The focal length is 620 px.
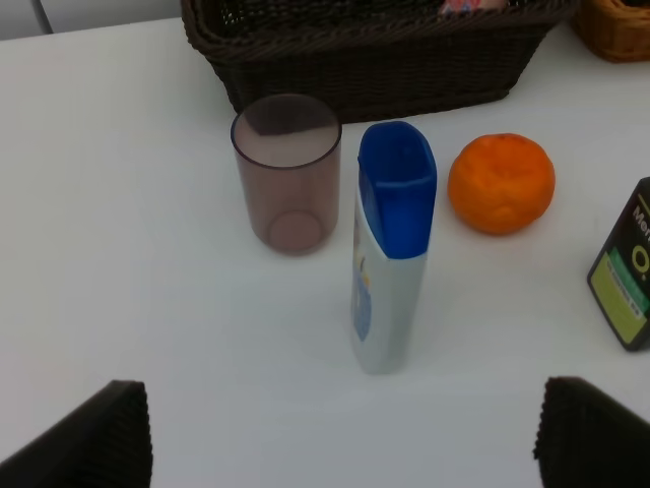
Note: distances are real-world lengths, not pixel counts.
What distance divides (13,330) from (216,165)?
0.189 meters

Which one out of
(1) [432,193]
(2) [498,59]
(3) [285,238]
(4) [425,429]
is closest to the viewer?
(1) [432,193]

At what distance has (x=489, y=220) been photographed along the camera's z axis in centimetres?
43.4

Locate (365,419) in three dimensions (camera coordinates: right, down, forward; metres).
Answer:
(0.024, 0.108, 0.377)

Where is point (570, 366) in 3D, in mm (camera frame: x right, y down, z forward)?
(156, 79, 398)

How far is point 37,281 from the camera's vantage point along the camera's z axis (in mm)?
435

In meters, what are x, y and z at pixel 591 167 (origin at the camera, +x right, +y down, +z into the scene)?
(0.212, -0.060, 0.497)

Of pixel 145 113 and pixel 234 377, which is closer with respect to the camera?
pixel 234 377

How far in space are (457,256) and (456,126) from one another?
136 mm

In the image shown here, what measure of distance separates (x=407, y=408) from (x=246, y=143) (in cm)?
19.6

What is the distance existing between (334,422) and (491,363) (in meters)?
0.108

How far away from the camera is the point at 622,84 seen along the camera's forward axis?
1.833ft

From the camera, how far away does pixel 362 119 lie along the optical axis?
53.1 centimetres

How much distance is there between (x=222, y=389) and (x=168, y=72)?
31.3 centimetres

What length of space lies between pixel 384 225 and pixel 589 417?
7.09 inches

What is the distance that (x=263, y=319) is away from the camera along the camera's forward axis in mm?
416

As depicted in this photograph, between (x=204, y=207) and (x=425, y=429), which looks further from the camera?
(x=204, y=207)

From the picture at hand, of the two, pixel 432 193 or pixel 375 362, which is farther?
pixel 375 362

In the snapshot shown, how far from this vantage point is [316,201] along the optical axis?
0.400 metres

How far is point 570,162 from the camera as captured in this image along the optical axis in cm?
50.0

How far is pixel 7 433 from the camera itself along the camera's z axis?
1.218 ft

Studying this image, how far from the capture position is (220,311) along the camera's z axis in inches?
16.53

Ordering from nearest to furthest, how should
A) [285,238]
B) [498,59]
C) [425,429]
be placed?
1. [425,429]
2. [285,238]
3. [498,59]
